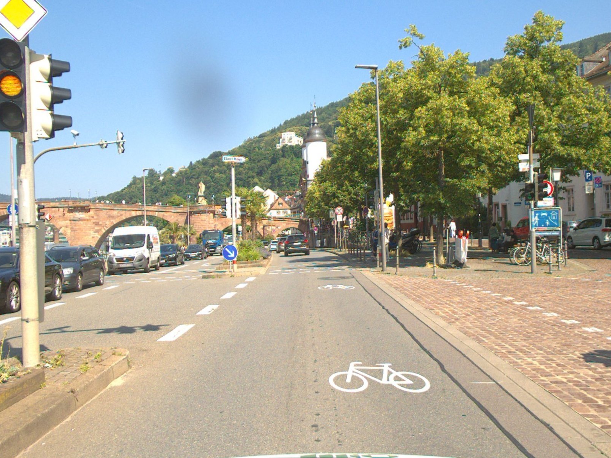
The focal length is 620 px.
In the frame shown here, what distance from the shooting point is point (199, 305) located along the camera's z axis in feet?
44.7

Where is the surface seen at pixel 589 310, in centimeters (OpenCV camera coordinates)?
(482, 133, 1039)

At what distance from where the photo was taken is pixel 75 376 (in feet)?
19.2

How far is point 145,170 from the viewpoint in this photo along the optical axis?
49611 millimetres

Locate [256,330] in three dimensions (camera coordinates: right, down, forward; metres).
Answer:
(-0.78, 1.53, 9.76)

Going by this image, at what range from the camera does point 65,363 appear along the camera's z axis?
6301 mm

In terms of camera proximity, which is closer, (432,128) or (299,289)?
(299,289)

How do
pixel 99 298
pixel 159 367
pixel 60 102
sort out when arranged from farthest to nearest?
pixel 99 298, pixel 159 367, pixel 60 102

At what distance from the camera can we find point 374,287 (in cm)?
1654

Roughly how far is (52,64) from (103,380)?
3046mm

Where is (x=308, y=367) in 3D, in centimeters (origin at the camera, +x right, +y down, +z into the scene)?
(4, 149, 698)

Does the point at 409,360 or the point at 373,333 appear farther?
the point at 373,333

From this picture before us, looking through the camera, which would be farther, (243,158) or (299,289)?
(243,158)

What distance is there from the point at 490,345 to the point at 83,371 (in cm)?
481

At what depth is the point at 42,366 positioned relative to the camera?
6255 millimetres

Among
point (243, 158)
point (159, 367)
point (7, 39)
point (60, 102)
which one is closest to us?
point (7, 39)

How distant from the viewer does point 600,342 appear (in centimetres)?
790

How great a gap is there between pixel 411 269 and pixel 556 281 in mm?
7366

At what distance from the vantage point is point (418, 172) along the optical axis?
81.0ft

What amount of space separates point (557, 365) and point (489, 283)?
998 cm

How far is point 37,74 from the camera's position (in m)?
6.37

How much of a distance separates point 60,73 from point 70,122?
18.9 inches

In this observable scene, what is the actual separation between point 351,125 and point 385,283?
517 inches
